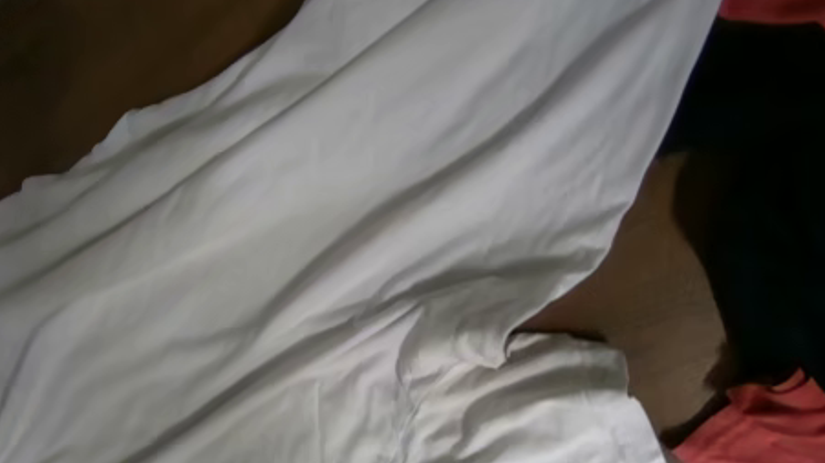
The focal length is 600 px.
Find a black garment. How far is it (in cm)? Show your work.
Pixel: (796, 110)
Endpoints: (747, 379), (801, 26)
Size in the image = sqrt((801 - 747)^2 + (379 - 26)^2) = 357 px
True size: about 18.2 cm
Depth = focal length * true size / size in the image = 600 * 18.2 / 357 = 30.6 cm
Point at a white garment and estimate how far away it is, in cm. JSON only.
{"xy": [198, 333], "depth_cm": 41.6}
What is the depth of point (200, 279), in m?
0.404
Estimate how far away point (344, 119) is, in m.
0.364
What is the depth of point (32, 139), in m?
0.433
